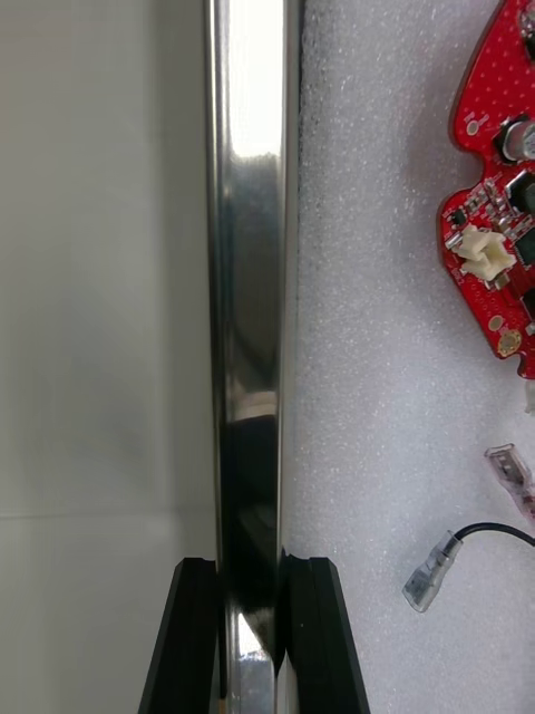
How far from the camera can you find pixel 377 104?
88mm

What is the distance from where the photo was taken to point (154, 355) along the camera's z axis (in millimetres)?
98

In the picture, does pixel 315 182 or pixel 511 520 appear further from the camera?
pixel 511 520

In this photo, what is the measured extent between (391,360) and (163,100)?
74mm

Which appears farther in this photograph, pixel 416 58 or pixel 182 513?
pixel 182 513

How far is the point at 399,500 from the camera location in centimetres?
11.8

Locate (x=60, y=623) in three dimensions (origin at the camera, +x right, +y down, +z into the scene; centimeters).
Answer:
(-5.3, 7.2, 11.7)

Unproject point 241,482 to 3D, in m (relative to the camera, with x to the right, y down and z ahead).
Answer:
(-0.003, 0.024, 0.083)

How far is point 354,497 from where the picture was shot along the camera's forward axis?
0.116 m

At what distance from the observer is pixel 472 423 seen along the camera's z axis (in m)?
0.114

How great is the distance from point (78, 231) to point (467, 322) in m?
0.090

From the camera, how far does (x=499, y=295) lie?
0.098m

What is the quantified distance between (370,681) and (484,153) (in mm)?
152

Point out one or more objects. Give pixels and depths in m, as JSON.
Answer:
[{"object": "circuit board", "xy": [503, 224], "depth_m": 0.092}]

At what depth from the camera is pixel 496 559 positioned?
0.129 m

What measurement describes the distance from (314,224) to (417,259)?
25 mm

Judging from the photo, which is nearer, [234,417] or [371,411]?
[234,417]

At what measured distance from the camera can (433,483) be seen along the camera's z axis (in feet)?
0.385
